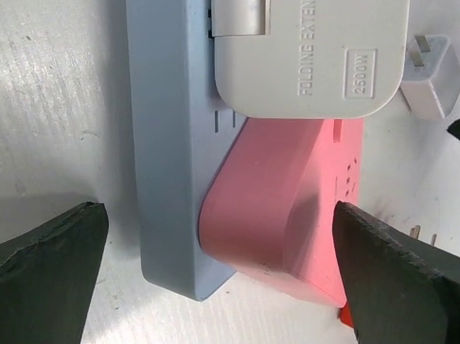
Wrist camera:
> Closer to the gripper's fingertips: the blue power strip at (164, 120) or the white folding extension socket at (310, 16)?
blue power strip
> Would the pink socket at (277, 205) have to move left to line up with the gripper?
yes
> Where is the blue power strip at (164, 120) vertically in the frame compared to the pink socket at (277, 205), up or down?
up
